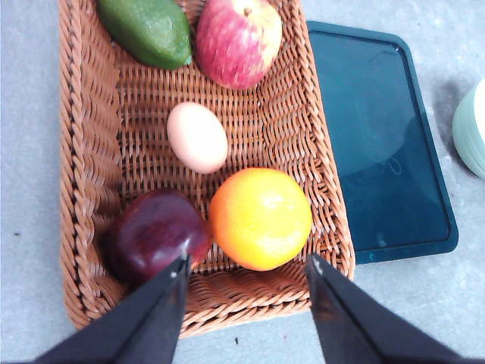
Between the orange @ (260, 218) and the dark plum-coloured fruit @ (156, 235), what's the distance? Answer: 7 centimetres
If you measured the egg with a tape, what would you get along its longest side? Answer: 6 centimetres
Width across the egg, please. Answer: 4 centimetres
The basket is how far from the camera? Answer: 22 centimetres
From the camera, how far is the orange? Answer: 24 centimetres
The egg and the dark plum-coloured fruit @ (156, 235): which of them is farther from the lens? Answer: the egg
